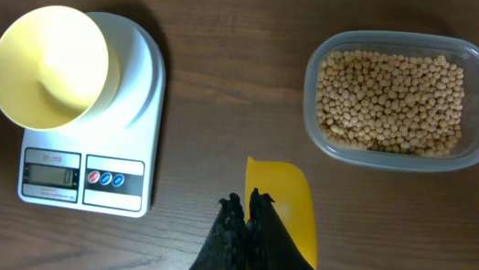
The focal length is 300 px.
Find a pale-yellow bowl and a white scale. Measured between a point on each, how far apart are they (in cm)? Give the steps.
Pale-yellow bowl: at (55, 69), depth ≈ 32.1 cm
White scale: at (86, 163), depth ≈ 32.4 cm
Difference in the image plane ≈ 10.8 cm
Depth difference = 32.4 - 32.1 = 0.3 cm
Total distance = sqrt(difference in the image plane^2 + depth difference^2) = sqrt(10.8^2 + 0.3^2) = 10.8 cm
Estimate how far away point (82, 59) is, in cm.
31.7
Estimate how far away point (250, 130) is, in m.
0.34
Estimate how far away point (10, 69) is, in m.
0.29
